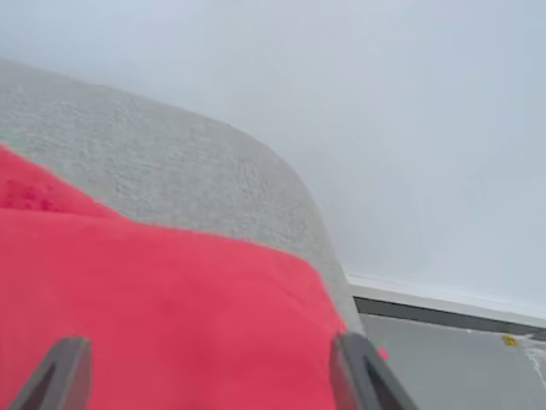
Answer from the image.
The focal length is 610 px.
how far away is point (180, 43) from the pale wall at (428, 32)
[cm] Best guess: 20.2 cm.
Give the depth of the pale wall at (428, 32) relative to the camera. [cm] 53.6 cm from the camera.
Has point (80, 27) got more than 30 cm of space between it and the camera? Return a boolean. true
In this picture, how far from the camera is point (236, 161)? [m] The depth is 0.412 m.
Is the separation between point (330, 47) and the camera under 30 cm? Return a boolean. false
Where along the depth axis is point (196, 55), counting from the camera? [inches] Close to 19.9 in.
